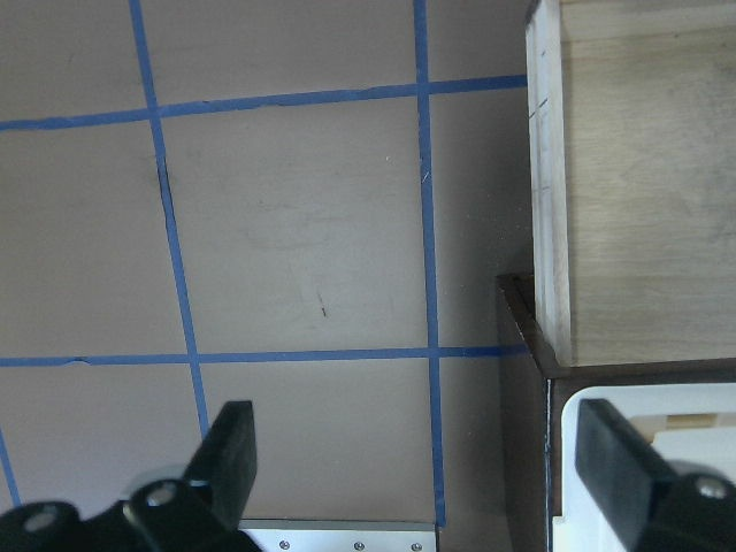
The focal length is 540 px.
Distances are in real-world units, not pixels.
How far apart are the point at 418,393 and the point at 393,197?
192 mm

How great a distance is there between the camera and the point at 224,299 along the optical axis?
1.701ft

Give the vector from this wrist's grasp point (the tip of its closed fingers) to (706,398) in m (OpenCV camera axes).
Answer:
(0.153, 0.023, 0.108)

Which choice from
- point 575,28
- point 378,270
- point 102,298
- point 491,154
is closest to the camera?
point 575,28

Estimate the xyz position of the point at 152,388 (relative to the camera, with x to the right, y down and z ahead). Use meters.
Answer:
(-0.230, 0.117, 0.552)

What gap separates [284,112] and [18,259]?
0.31m

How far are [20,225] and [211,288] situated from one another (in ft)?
0.65

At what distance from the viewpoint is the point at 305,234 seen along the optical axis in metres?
0.49

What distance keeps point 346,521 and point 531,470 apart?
0.29m

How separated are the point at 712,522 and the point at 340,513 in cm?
53.2

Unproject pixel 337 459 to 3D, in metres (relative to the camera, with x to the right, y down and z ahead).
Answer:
(-0.040, 0.189, 0.550)

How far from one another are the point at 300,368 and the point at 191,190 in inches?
7.79

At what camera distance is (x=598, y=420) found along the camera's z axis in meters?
0.13

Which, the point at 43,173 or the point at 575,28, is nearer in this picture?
the point at 575,28

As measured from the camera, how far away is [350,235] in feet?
1.60

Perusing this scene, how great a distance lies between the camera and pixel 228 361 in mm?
535

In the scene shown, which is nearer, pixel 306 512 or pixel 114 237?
pixel 114 237

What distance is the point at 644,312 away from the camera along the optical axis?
13.76 inches

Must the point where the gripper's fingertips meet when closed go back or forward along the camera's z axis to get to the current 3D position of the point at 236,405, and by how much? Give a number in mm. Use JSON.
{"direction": "back", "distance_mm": 19}

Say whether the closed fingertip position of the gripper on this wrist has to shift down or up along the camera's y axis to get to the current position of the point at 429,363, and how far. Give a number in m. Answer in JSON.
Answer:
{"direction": "down", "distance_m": 0.047}

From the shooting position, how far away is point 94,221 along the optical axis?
512 mm

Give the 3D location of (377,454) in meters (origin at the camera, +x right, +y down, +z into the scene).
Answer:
(0.001, 0.182, 0.544)

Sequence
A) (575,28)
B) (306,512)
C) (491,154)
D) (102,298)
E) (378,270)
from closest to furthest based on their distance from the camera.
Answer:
1. (575,28)
2. (491,154)
3. (378,270)
4. (102,298)
5. (306,512)

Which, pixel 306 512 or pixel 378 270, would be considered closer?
pixel 378 270

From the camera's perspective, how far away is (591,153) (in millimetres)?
345

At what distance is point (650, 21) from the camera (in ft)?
1.07

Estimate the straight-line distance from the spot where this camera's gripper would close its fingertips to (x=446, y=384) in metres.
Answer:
0.37
